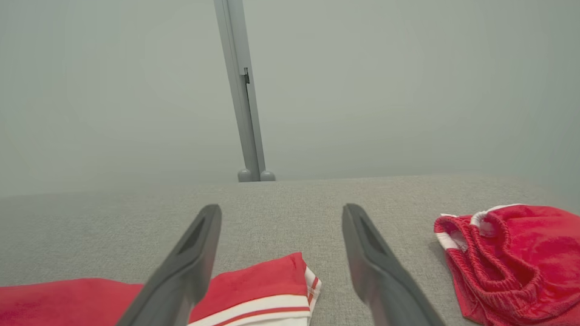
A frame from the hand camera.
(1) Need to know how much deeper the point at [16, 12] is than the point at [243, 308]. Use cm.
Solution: Subtracting the depth of the point at [243, 308] from that of the point at [16, 12] gives 47.0 centimeters.
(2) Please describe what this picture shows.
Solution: A gripper with two fingers faces a grey textured surface on which red and white pieces of fabric lie at the left and right, with a pale backdrop and a grey post behind.
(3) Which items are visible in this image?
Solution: Two pieces of red fabric with white trim, a grey textured surface, a pale backdrop, a grey upright post and two gripper fingers are visible.
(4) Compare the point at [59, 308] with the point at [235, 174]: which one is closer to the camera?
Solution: Of the point at [235, 174] and the point at [59, 308], the one nearer the lens is the point at [59, 308].
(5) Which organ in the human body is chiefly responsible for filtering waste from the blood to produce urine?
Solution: The kidney.
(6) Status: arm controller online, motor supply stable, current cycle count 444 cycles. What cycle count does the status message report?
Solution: 444 cycles.
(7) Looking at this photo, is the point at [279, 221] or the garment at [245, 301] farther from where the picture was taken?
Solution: Of the pair the point at [279, 221] and the garment at [245, 301], the one farther out is the point at [279, 221].
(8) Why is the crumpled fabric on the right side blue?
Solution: It is red, not blue.
